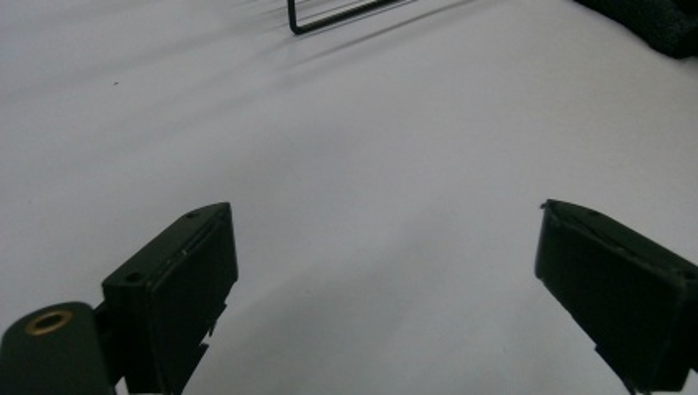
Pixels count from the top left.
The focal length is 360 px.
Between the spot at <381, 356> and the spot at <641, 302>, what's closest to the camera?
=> The spot at <641, 302> is the nearer one.
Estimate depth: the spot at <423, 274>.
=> 5.5 inches, roughly.
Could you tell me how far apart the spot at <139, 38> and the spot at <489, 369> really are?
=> Straight line: 9.8 inches.
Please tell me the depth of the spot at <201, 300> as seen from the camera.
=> Maybe 2.9 inches.
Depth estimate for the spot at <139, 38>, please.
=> It's roughly 8.4 inches from the lens.
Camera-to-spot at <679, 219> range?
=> About 6.4 inches.
